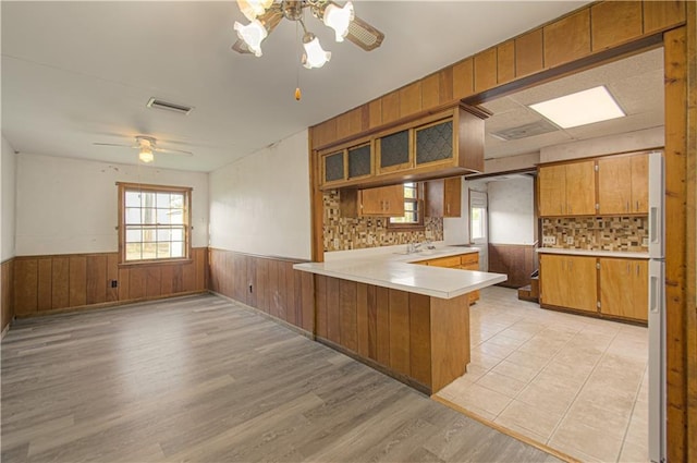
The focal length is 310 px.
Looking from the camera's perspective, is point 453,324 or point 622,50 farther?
point 453,324

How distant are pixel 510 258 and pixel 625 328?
304cm

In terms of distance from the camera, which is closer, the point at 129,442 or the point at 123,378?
the point at 129,442

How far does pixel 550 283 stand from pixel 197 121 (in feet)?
17.2

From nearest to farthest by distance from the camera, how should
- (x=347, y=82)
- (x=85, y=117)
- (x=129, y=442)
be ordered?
(x=129, y=442)
(x=347, y=82)
(x=85, y=117)

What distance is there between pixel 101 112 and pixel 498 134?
4421mm

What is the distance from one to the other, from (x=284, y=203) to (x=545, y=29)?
316 cm

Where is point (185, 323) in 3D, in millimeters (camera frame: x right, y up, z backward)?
(-2288, -1286, -4359)

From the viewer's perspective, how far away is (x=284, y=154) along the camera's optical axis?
4145 millimetres

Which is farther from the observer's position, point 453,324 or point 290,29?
point 453,324

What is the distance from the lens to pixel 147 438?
198cm

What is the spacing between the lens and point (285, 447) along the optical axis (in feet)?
6.19

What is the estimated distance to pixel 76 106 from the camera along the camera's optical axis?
2934mm

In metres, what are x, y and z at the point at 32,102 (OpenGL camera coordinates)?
(-2.90, 1.18, -2.84)

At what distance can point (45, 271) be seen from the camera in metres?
4.85

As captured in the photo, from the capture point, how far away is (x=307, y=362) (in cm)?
305

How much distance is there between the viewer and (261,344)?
3.53m

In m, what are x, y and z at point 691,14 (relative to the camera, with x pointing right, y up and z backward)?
(1.54, 0.97, -1.39)

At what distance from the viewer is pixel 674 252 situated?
1445 mm

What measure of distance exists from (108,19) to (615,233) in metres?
5.88

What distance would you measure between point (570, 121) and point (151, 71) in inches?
164

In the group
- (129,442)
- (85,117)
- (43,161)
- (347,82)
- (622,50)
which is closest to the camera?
(622,50)

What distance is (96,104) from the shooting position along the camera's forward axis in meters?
2.88
